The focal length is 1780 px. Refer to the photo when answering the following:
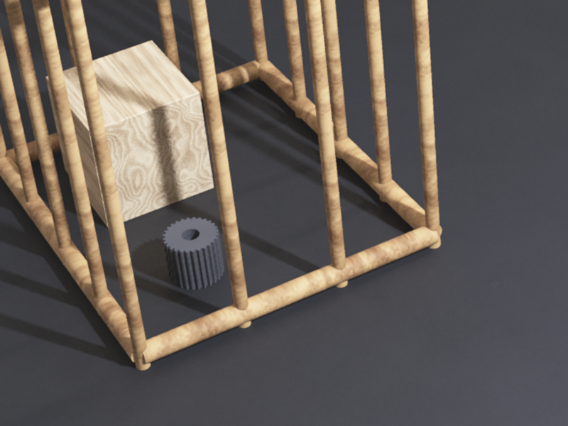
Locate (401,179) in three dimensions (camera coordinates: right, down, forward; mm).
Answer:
(60, -17, 908)

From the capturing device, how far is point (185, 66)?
101.3cm

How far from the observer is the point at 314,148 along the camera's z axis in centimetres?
93.7

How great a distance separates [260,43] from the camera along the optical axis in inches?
38.54

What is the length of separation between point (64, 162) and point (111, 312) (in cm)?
13.7

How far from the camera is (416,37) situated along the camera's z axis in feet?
2.591

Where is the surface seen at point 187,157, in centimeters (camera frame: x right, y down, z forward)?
(-4.9, -2.8, 89.9)

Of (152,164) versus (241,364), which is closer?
(241,364)

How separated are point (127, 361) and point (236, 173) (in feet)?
0.486

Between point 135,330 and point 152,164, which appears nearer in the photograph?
point 135,330

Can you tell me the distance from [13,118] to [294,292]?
6.55 inches

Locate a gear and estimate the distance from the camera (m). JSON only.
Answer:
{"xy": [193, 253], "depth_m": 0.840}

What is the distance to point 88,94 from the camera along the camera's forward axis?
720mm

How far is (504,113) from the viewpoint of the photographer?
3.103 ft

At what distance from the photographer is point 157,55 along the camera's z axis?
91.2cm

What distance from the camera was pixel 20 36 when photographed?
798 mm

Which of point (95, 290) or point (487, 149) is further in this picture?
point (487, 149)

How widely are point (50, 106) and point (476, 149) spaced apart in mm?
243
